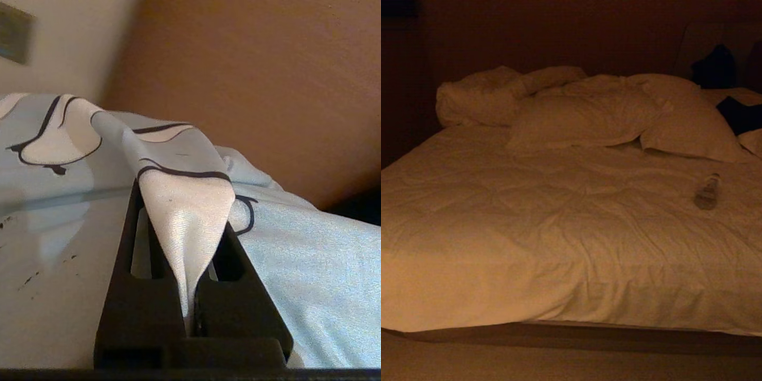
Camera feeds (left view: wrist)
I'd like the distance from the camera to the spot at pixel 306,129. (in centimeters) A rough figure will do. Roughly 56 cm from the viewpoint.
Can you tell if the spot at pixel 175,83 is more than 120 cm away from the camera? nope
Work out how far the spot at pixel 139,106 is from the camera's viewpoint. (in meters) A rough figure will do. It's about 0.55 m away.
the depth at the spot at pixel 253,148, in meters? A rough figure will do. 0.59 m.
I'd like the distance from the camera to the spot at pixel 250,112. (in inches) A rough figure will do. Close to 22 in.
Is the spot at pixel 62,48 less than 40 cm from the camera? nope
